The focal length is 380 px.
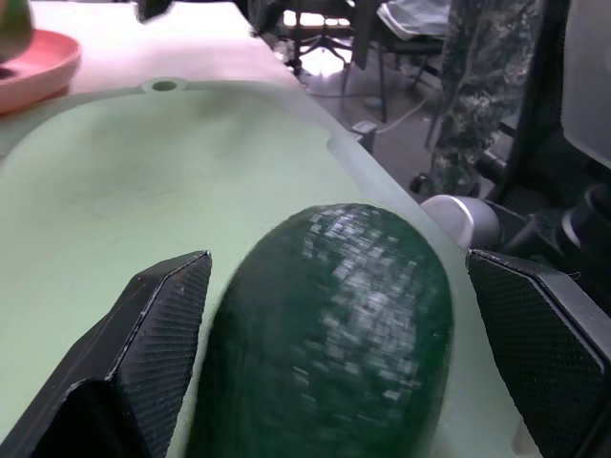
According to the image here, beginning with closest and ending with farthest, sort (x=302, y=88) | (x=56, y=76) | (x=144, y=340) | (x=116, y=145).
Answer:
(x=144, y=340) → (x=116, y=145) → (x=56, y=76) → (x=302, y=88)

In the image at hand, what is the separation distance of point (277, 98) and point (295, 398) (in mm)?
250

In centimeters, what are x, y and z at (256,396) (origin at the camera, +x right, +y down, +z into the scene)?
(-0.9, 2.9, 6.5)

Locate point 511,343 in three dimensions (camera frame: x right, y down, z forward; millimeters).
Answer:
(43, 23, 78)

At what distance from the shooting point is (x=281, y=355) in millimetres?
66

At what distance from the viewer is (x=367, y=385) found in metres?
0.06

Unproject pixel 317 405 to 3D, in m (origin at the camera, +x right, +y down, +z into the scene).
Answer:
(0.002, 0.029, 0.063)

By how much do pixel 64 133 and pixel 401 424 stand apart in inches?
9.46

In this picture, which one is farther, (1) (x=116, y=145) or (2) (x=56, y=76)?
(2) (x=56, y=76)

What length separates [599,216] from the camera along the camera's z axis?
23.8 centimetres

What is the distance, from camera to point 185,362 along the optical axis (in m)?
0.08

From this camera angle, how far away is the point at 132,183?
18.1 cm

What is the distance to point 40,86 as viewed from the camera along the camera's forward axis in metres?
0.24

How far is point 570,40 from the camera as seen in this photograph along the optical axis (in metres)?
0.21

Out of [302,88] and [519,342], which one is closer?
[519,342]

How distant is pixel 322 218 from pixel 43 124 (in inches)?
8.88

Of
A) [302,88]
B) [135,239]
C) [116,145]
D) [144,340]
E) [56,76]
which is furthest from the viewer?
[302,88]

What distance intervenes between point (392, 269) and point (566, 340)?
0.103 ft

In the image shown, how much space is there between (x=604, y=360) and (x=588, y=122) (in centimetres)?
21.2

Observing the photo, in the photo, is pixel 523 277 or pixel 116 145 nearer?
pixel 523 277

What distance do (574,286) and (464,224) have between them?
30.6cm

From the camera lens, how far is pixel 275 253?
0.08 metres

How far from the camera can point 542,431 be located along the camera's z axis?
2.66 inches
